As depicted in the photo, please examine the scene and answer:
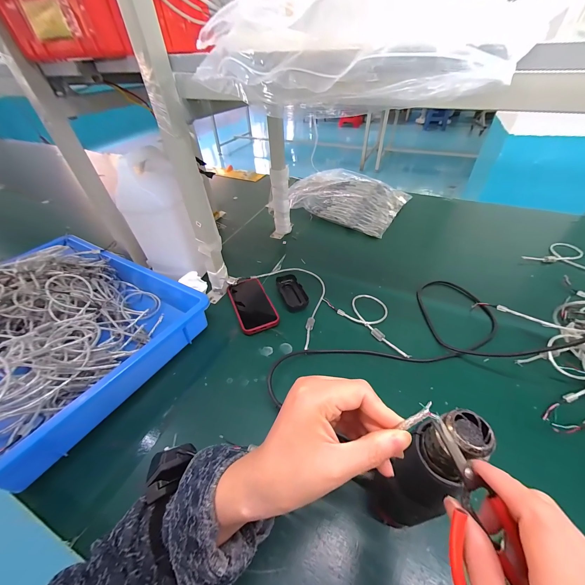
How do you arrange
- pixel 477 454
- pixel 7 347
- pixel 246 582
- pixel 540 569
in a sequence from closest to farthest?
pixel 540 569
pixel 477 454
pixel 246 582
pixel 7 347

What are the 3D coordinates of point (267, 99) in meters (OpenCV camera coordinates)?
(-0.032, -0.245, 0.322)

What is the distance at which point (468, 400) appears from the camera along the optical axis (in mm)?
418

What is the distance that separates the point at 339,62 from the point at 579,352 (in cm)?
61.4

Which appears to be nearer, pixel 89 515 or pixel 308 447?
pixel 308 447

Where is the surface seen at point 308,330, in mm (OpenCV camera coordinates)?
(32, 80, 527)

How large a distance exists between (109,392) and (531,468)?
603 millimetres

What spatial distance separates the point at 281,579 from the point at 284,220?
737 millimetres

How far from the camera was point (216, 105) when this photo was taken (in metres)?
0.444

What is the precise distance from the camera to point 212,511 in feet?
0.625

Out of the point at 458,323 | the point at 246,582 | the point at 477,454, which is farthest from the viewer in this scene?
the point at 458,323

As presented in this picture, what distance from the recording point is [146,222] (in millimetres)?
567

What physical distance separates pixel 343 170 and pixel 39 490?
1.137 m

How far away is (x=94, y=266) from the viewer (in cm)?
61.2

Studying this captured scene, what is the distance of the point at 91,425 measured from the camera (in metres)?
0.380

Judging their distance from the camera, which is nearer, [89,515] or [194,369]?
[89,515]

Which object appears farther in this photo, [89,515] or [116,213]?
[116,213]

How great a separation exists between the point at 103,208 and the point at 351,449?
0.648 meters

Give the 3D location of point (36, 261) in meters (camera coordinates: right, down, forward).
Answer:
(-0.518, -0.063, 0.515)

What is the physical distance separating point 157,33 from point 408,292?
2.064 ft

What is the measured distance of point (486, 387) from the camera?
1.435 ft

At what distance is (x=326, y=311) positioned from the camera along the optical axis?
0.567m

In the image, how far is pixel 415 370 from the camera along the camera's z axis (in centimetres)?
46.9
